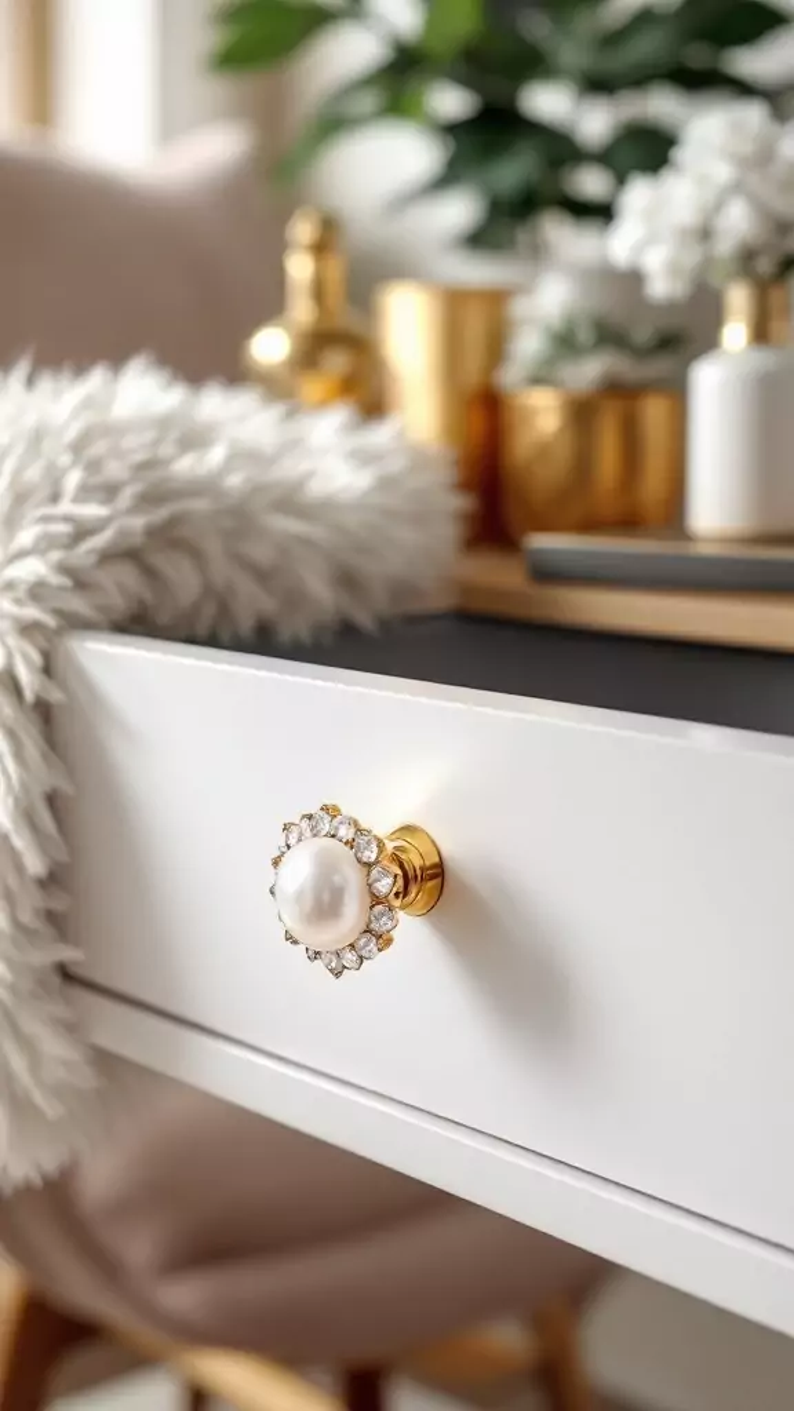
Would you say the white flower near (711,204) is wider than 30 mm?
Yes
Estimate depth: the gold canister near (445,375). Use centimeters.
Approximately 85.9 cm
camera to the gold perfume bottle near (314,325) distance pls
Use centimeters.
Approximately 85.5 cm
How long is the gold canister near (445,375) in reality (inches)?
Approximately 3.9 in
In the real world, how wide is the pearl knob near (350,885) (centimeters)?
Approximately 3.7 cm
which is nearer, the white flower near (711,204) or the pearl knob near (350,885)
The pearl knob
